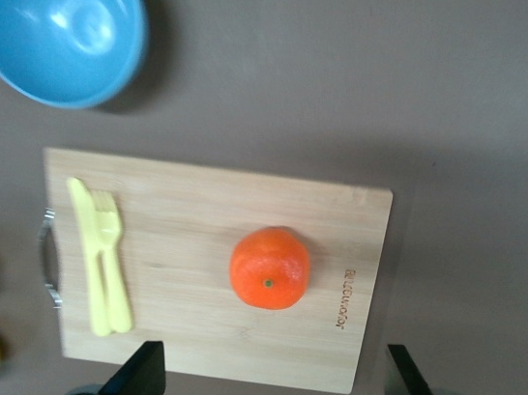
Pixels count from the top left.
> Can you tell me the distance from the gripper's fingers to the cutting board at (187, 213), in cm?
Straight-line range from the fingertips to the cutting board at (187, 213): 23.3 cm.
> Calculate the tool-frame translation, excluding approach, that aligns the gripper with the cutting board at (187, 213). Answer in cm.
The alignment correction needed for the cutting board at (187, 213) in the gripper frame is 9.8 cm to the left and 5.4 cm up.
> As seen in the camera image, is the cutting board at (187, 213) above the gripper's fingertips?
Yes.
